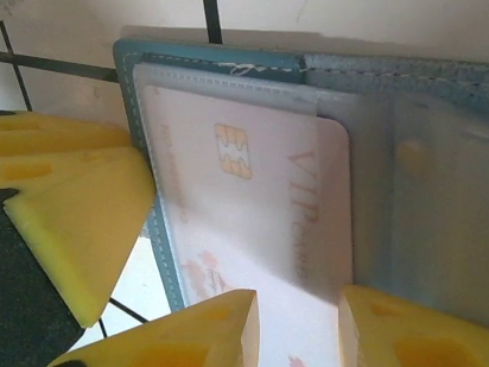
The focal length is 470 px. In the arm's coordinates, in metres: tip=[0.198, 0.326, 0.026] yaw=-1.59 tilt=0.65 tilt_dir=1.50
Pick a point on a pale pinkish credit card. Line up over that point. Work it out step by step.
Pale pinkish credit card: at (253, 178)
Spot straight below the gripper: (323, 287)
Error right in the picture ≈ -0.017 m
Error up in the picture ≈ 0.021 m
Picture right, in the arm's axes = (cos(yaw), sin(yaw)) = (cos(-1.59), sin(-1.59)) = (-0.019, -1.000)
Picture up, in the arm's axes = (-sin(yaw), cos(yaw)) = (1.000, -0.019)
Move = error right × picture right + error up × picture up = -0.017 × (-0.019, -1.000) + 0.021 × (1.000, -0.019) = (0.021, 0.017) m
Target = tip + move = (0.198, 0.326) + (0.021, 0.017) = (0.219, 0.343) m
Length of the move = √(0.021² + 0.017²) = 0.027 m
Lined up before moving (within 0.02 m)? 0.027 ≥ 0.02, so no
